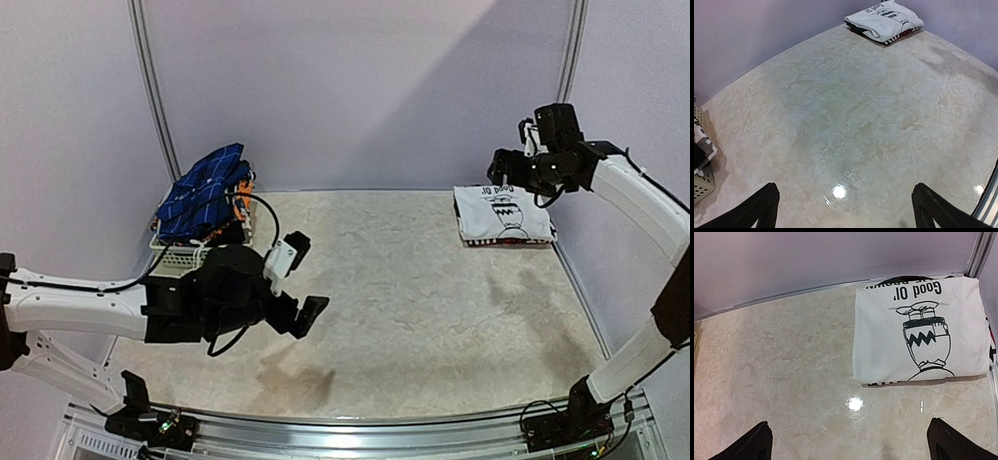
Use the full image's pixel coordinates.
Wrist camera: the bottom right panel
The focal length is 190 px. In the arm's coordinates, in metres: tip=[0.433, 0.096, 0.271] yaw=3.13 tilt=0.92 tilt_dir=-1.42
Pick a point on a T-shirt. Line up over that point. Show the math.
T-shirt: pixel (919, 332)
Going straight down, the gripper lands at: (878, 427)
Gap right in the picture ≈ 0.086 m
Gap up in the picture ≈ 0.151 m
Picture right, in the arm's axes = (cos(yaw), sin(yaw)) = (cos(3.13), sin(3.13)) = (-1.000, 0.012)
Picture up, in the arm's axes = (-sin(yaw), cos(yaw)) = (-0.012, -1.000)
Move = gap right · picture right + gap up · picture up = 0.086 · (-1.000, 0.012) + 0.151 · (-0.012, -1.000) = (-0.088, -0.150) m
New position = tip + move = (0.433, 0.096) + (-0.088, -0.150) = (0.345, -0.054) m
Distance to move = √((-0.088)² + (-0.150)²) = 0.174 m
Already lined up (within 0.02 m)? 0.174 ≥ 0.02, so no
